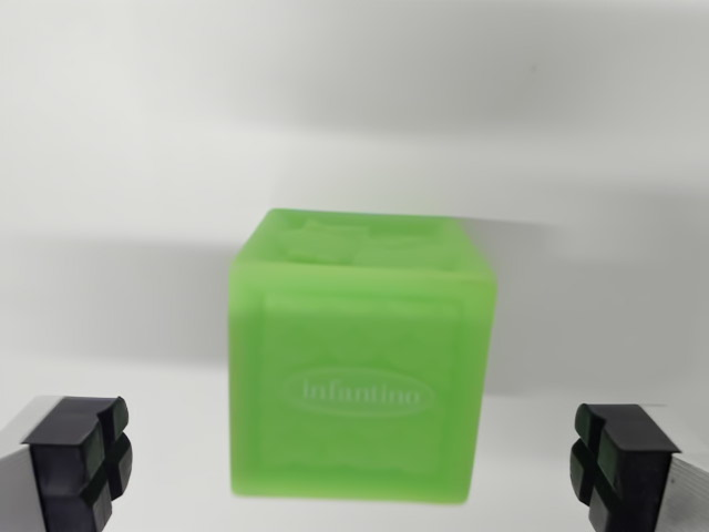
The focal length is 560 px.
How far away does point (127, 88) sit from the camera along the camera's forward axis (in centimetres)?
14.8

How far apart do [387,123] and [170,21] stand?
60mm

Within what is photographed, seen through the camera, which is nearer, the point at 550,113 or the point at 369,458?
the point at 369,458

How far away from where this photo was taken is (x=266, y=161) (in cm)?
15.3

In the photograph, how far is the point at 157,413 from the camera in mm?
176

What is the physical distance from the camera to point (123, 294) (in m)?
0.164

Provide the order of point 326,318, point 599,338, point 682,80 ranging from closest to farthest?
1. point 326,318
2. point 682,80
3. point 599,338

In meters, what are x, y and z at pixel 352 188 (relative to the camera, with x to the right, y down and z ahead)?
(-0.003, -0.022, 0.155)

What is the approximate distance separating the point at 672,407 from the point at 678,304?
3.4cm

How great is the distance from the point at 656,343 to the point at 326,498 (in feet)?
0.354

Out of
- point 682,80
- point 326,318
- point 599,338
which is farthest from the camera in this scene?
point 599,338

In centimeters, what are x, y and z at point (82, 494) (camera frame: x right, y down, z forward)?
(-4.5, 3.6, 9.0)

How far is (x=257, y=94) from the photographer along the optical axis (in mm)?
147

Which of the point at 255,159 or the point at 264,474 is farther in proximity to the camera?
the point at 255,159

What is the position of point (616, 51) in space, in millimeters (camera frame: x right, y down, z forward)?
(64, -55, 143)

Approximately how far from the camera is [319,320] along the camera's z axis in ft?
0.358

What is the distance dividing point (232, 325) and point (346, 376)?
25 millimetres

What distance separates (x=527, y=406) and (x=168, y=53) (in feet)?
0.469

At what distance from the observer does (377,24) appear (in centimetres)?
14.2

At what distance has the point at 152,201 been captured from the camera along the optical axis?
0.512 feet

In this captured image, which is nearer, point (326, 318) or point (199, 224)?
point (326, 318)

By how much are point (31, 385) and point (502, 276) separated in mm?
146

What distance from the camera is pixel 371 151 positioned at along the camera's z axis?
15.1cm
